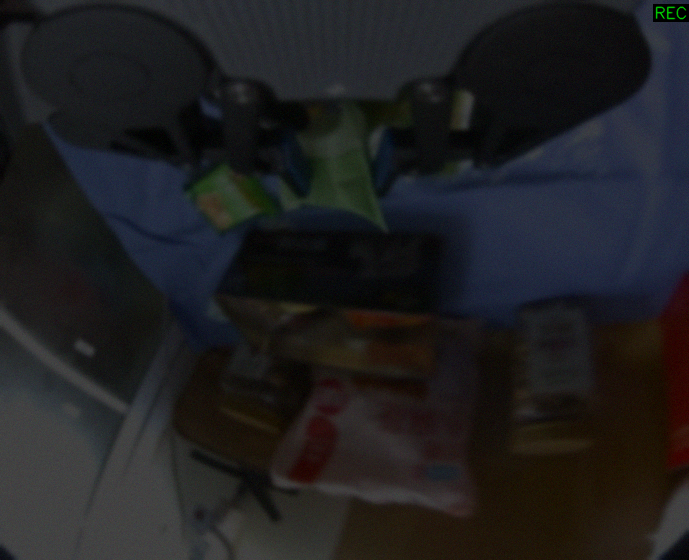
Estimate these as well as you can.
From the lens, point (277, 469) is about 332 millimeters away.
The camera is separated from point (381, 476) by 282 millimeters.
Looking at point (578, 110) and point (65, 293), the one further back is point (65, 293).
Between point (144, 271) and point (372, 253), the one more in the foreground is point (372, 253).
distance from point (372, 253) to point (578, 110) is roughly 221 millimeters
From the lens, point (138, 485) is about 427 millimeters away.
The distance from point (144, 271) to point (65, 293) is 161 millimeters.
